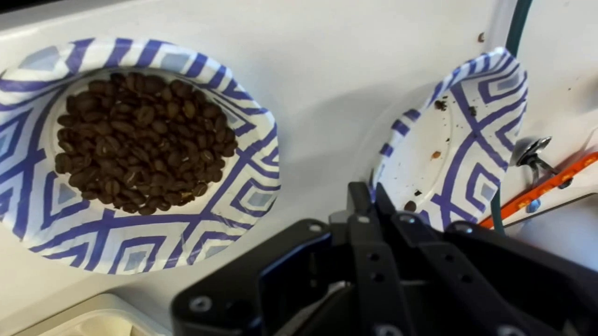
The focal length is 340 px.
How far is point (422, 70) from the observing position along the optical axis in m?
0.248

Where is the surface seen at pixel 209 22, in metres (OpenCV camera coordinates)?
(-0.049, -0.078, 0.183)

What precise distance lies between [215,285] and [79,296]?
0.239 meters

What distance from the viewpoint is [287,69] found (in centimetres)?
21.3

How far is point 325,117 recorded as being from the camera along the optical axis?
0.245 metres

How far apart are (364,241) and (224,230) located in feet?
0.526

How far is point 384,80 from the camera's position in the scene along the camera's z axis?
0.795ft

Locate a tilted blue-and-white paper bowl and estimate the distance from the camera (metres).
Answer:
[460,150], 0.220 metres

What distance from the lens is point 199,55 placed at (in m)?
0.149

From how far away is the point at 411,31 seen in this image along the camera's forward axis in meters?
0.226

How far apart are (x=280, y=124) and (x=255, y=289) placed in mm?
157

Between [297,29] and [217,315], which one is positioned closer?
[217,315]

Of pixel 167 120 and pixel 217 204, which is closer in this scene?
pixel 167 120

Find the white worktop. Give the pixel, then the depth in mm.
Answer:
(317, 140), 254 mm

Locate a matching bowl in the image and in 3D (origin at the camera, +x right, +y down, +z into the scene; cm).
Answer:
(254, 195), at (-3.2, 1.8, 23.6)

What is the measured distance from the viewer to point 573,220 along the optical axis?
44.6cm

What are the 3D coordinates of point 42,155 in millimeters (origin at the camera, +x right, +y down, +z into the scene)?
(-135, -7, 179)

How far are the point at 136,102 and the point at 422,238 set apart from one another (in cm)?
15.9

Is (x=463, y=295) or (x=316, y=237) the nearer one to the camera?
(x=463, y=295)

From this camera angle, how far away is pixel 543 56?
0.917 ft
